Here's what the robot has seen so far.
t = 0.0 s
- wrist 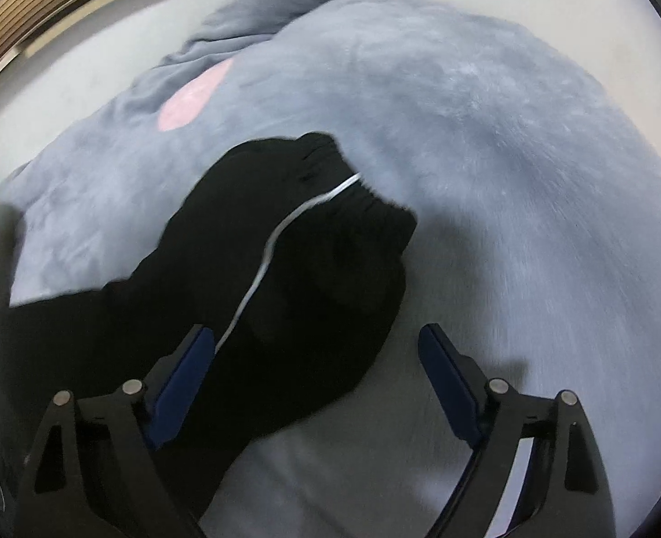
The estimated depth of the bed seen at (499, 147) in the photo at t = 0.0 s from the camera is 14.0 cm.
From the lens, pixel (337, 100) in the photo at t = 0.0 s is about 19.0 cm away.
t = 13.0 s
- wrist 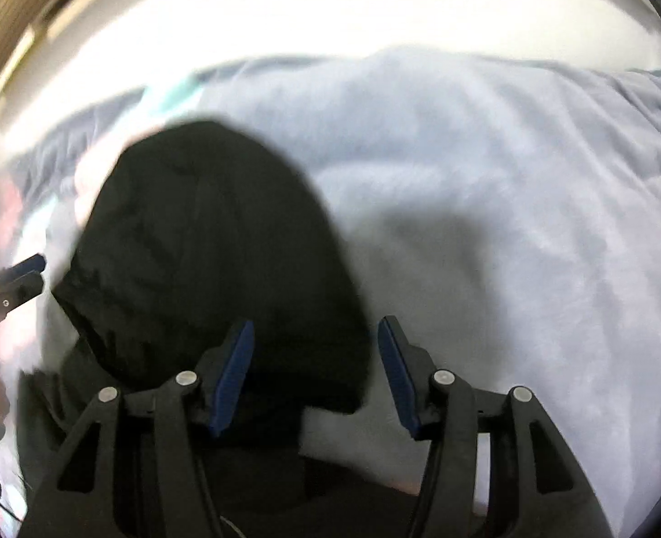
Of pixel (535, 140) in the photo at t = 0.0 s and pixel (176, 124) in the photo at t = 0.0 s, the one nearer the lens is pixel (535, 140) in the photo at t = 0.0 s.
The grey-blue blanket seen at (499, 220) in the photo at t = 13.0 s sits 20.8 cm from the camera.
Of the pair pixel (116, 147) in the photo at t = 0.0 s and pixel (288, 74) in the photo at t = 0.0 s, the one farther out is pixel (116, 147) in the photo at t = 0.0 s.
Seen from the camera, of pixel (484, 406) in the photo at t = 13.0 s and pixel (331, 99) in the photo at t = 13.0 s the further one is pixel (331, 99) in the photo at t = 13.0 s.
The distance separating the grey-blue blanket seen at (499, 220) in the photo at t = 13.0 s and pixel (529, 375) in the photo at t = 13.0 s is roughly 13.3 cm.
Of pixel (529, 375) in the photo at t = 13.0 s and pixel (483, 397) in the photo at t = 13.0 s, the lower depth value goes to pixel (483, 397) in the photo at t = 13.0 s.
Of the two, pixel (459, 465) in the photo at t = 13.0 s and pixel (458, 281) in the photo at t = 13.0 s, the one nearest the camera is pixel (459, 465) in the photo at t = 13.0 s.
